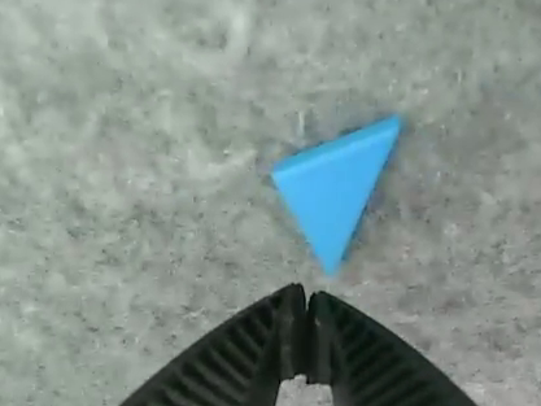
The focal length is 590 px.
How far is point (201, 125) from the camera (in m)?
0.154
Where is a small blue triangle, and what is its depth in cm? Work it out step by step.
Pixel: (326, 183)
Edges: (284, 160), (368, 197)
Span in pixels = sqrt((368 - 284)^2 + (197 - 160)^2) = 92 px
Real span ≈ 2.3 cm
Distance from the camera = focal length * real span / span in pixels = 590 * 2.3 / 92 = 14.8 cm
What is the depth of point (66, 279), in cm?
18.5
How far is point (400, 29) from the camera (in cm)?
13.8
